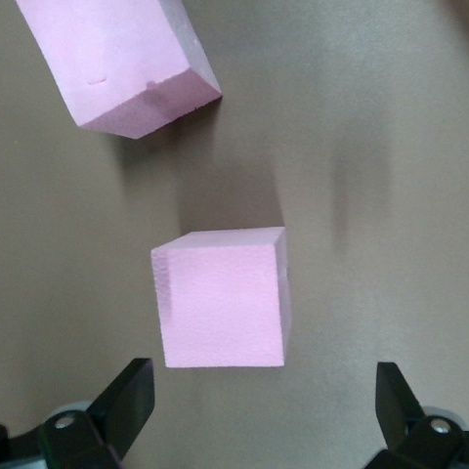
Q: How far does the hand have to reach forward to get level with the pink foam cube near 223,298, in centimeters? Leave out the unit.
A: 1.6
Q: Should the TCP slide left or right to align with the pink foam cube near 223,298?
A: left
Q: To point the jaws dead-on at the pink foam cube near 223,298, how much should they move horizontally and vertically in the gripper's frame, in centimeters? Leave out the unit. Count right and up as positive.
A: (-2.1, 3.3)
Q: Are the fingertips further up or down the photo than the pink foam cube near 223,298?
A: down
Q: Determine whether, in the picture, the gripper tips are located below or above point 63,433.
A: above
